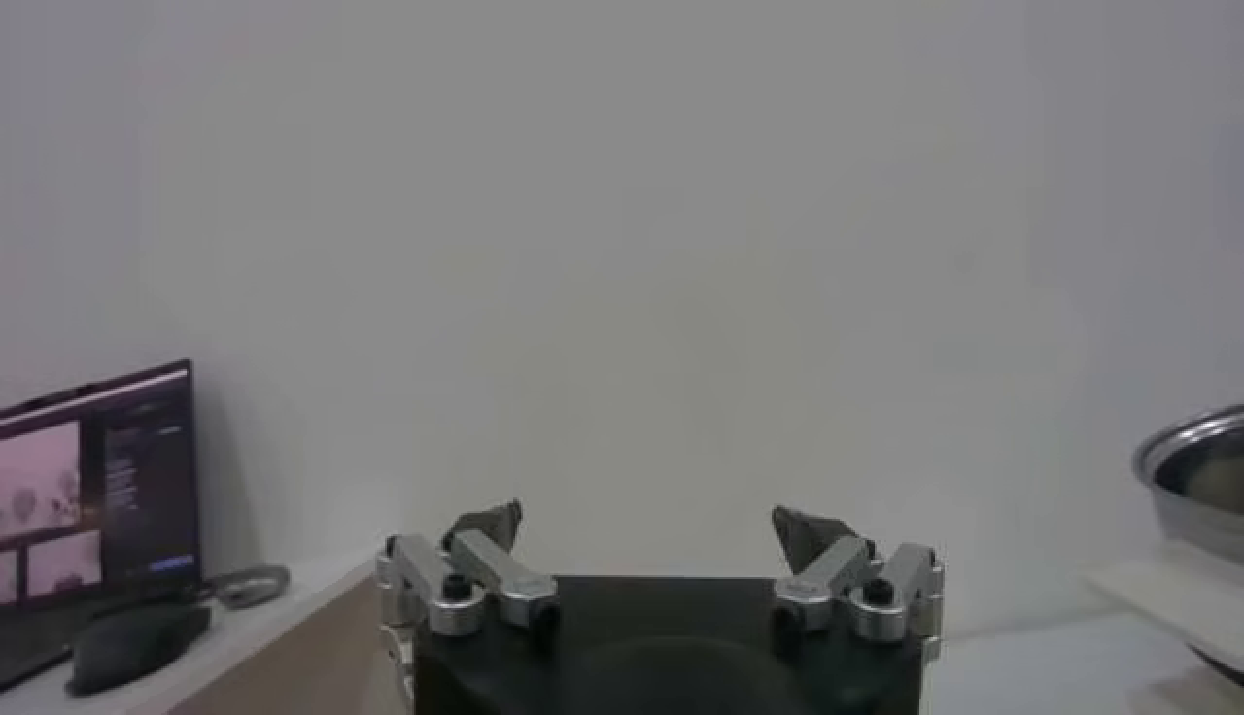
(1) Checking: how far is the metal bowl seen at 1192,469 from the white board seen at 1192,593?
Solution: 5 inches
